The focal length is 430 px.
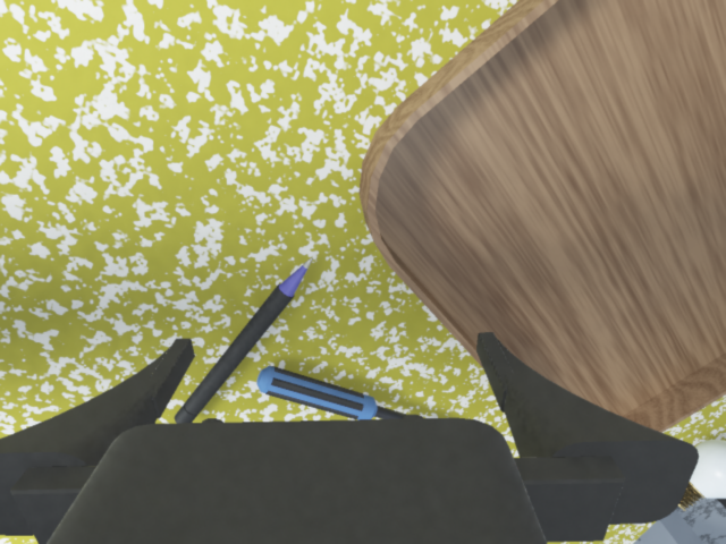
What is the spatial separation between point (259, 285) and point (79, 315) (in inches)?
3.11

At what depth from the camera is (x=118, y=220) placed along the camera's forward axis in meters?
0.174

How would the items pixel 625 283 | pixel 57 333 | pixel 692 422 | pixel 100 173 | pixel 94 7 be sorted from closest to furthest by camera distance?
pixel 94 7 → pixel 100 173 → pixel 57 333 → pixel 625 283 → pixel 692 422

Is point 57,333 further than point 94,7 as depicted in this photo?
Yes

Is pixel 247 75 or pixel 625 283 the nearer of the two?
pixel 247 75

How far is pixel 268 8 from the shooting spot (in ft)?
0.487

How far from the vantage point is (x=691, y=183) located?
0.203 m

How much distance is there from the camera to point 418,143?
0.574 feet

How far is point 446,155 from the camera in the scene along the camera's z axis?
0.179 m

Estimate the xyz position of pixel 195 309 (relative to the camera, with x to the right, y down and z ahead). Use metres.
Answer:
(-0.077, 0.017, 0.199)

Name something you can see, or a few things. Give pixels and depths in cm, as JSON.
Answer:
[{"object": "pen", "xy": [242, 346], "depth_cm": 20.1}, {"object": "bulb", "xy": [707, 474], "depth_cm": 28.7}, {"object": "screwdriver", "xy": [321, 394], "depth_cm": 21.7}, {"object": "tray", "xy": [572, 198], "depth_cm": 19.7}]

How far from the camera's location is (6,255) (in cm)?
17.4

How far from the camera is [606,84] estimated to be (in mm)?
175

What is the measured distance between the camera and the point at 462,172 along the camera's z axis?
0.602ft

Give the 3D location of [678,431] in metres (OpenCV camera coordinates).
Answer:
(0.217, 0.110, 0.298)

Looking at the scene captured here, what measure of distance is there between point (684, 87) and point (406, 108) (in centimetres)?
12.1

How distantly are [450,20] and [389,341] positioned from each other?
0.145m

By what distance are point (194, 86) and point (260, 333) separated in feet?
0.346
